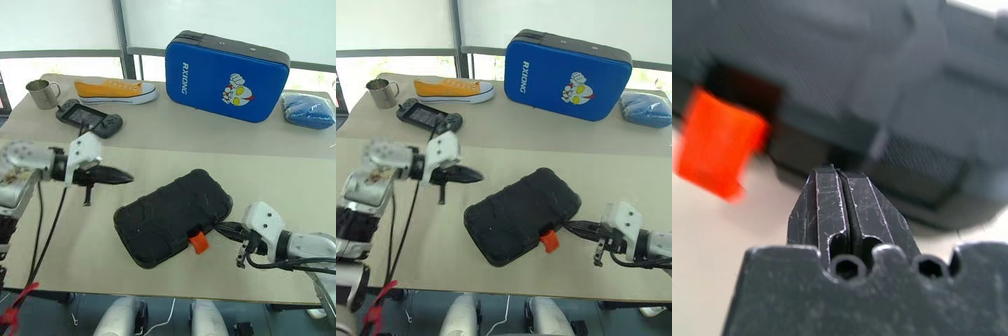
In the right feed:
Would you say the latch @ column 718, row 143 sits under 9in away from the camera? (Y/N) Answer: Y
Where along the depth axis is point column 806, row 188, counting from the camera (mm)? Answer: Close to 80mm.
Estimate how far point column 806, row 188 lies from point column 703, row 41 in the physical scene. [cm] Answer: It's about 8.5cm.
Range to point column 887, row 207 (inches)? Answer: Roughly 2.9in from the viewpoint.
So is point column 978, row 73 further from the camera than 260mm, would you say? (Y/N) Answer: N
